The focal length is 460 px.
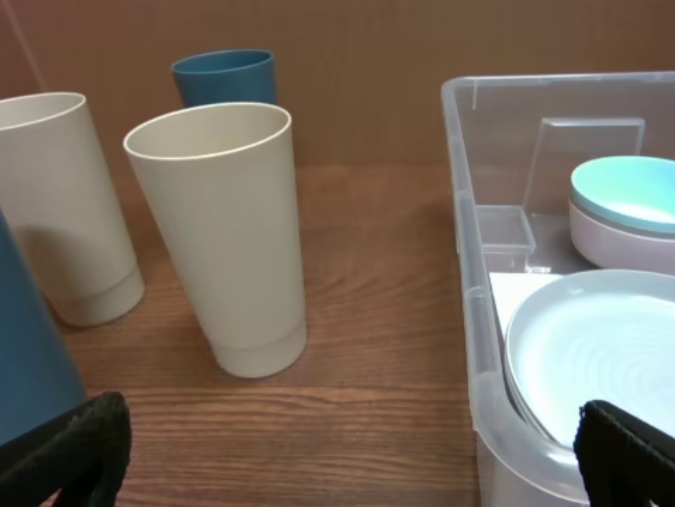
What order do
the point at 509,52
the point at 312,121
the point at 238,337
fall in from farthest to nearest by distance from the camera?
the point at 312,121
the point at 509,52
the point at 238,337

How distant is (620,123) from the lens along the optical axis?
1.315 ft

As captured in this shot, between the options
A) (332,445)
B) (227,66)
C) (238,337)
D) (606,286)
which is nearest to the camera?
(332,445)

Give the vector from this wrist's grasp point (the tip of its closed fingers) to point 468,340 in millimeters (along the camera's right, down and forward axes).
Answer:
(44, -3, 67)

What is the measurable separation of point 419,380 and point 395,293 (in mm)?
94

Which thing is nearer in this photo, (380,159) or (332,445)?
(332,445)

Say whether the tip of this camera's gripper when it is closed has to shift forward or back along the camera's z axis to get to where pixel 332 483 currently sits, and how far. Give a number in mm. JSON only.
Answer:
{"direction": "forward", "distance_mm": 155}

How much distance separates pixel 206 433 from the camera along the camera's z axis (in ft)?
0.935

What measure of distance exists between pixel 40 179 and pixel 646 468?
34.5 centimetres

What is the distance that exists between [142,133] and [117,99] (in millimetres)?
393

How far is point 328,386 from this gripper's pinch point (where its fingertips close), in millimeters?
218

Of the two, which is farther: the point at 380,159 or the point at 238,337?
the point at 380,159

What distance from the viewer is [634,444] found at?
75 millimetres

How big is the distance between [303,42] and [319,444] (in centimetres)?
44.5

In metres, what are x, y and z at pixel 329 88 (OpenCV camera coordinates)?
(-0.009, -0.202, 0.560)

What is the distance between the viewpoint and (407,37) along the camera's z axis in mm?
519

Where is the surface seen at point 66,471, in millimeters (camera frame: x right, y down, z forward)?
(-44, 36, 76)

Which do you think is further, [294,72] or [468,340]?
[294,72]

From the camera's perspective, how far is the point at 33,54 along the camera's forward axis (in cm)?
57.0

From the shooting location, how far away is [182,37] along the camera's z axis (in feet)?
1.778

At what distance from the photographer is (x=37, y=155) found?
0.964 feet

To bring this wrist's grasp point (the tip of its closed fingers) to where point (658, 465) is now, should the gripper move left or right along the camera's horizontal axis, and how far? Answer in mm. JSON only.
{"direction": "right", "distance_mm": 47}

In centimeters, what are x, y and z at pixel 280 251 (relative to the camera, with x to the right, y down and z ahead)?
(-3.2, -0.1, 26.6)

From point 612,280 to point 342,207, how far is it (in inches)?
11.12

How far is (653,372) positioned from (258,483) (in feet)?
0.807

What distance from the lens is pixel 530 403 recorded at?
0.258 m

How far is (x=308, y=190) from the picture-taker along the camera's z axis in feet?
1.826
